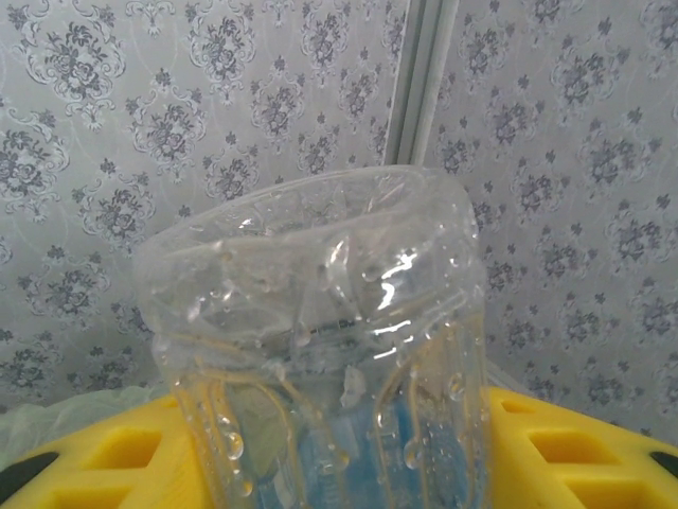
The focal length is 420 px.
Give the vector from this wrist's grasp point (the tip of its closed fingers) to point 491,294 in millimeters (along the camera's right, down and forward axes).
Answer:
(204, 20, 488)

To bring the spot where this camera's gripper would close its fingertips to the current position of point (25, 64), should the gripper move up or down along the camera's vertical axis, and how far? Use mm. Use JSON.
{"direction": "up", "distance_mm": 164}

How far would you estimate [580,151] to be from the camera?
16.93 inches

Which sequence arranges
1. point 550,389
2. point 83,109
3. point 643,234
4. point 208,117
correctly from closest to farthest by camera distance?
point 83,109
point 208,117
point 643,234
point 550,389

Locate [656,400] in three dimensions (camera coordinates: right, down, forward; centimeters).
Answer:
(35.2, 16.4, 46.4)

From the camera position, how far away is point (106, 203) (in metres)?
0.361

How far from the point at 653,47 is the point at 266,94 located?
1.151ft

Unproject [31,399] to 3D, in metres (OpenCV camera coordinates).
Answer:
(-0.310, 0.142, 0.407)

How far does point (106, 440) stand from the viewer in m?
0.069

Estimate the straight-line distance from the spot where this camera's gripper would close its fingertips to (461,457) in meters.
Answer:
0.028

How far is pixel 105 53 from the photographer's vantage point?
0.305 meters

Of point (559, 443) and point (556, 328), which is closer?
point (559, 443)

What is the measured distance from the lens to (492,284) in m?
0.574

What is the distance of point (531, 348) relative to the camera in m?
0.563

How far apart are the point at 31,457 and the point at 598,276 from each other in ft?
1.705

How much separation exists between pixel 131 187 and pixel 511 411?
1.238 ft

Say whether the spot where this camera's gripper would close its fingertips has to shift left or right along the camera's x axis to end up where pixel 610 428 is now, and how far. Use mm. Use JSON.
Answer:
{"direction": "right", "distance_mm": 44}

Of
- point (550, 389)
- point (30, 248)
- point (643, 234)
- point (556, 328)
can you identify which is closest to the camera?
point (30, 248)

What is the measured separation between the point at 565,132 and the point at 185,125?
1.250 feet

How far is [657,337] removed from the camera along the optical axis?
43.9 cm

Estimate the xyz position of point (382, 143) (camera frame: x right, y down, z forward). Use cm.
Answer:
(5.4, -15.5, 57.8)

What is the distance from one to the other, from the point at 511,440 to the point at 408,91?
0.527 metres

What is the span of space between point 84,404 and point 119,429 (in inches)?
4.82

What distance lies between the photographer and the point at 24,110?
29.0 centimetres

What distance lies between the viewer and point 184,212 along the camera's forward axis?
1.376ft

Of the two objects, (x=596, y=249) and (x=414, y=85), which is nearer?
(x=596, y=249)
